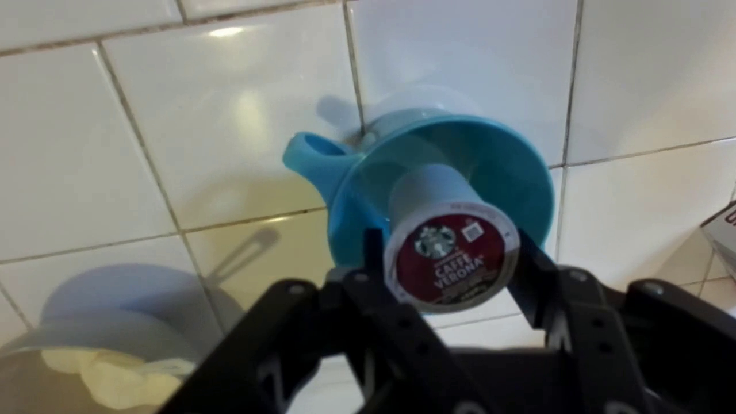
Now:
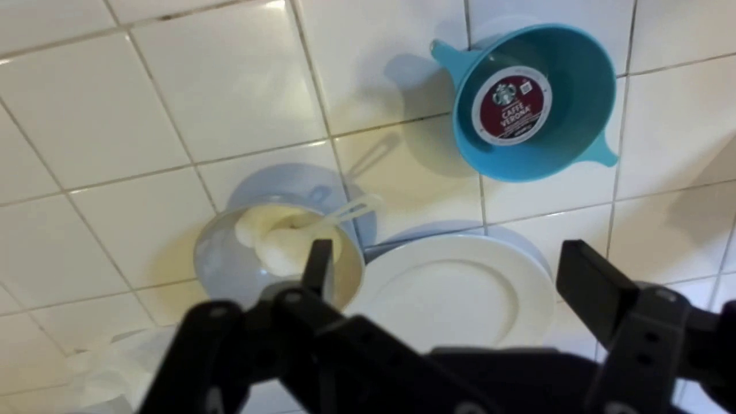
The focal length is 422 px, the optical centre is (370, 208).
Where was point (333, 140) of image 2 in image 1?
[185, 236]
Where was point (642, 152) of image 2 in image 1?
[583, 251]
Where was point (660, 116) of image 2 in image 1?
[604, 212]
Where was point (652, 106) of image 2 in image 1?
[595, 201]
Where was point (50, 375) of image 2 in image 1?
out of view
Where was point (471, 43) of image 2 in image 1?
[365, 123]
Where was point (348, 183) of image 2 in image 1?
[211, 288]
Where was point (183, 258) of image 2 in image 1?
out of view
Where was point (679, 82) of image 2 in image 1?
[626, 175]
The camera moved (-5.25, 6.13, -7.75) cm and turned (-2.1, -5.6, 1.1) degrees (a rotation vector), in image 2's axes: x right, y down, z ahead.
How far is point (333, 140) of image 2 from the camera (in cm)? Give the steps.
Same point in image 1: (185, 236)
Lens distortion: small
Without the rotation = (185, 236) rotated by (2.1, 5.6, -1.1) degrees = (233, 223)
Disparity in x = 233 - 333 = -100 px
Pixels from centre = 233 - 370 = -137 px
Depth = (focal length * move right - pixels from centre * move ahead) / disparity = (422 * (-5.25) - (-137) * (-7.75)) / (-100) = (-2215.5 - 1061.75) / (-100) = -3277.25 / (-100) = 32.8 cm
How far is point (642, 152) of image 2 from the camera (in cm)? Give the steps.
Same point in image 1: (583, 251)
Lens distortion: small
Without the rotation = (583, 251) rotated by (2.1, 5.6, -1.1) degrees = (638, 233)
Disparity in y = 233 - 152 = 81 px
Pixels from centre = 233 - 208 = 25 px
Depth = (focal length * move down - pixels from centre * move ahead) / disparity = (422 * 6.13 - 25 * (-7.75)) / 81 = (2586.86 - (-193.75)) / 81 = 2780.61 / 81 = 34.3 cm
